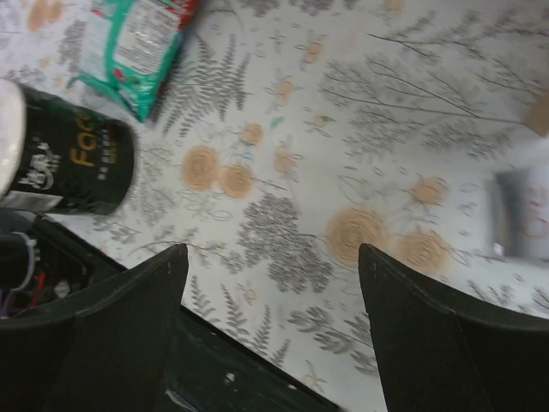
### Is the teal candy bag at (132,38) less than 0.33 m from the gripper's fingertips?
yes

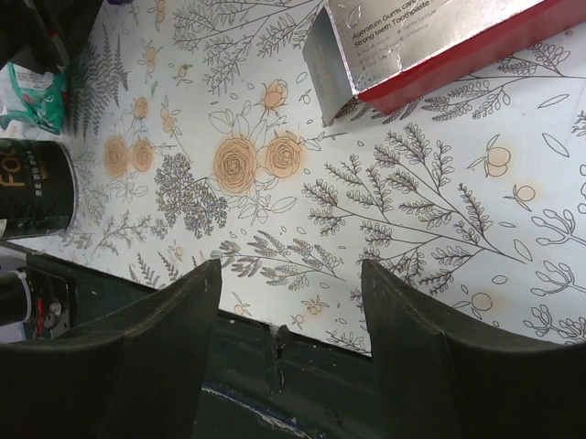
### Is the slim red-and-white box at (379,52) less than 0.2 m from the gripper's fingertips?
yes

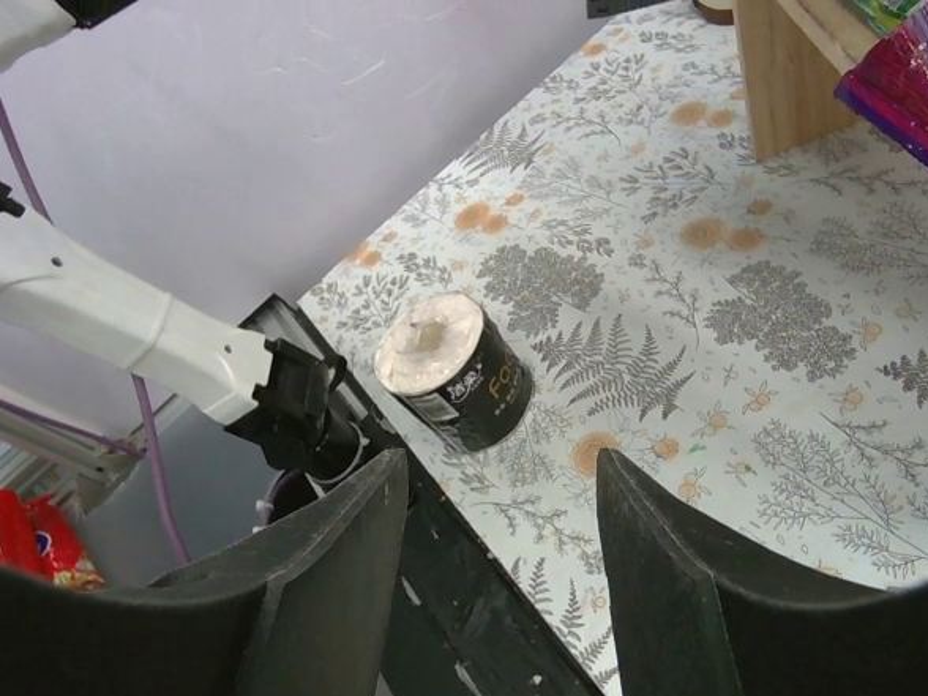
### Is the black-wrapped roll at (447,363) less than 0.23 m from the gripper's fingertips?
no

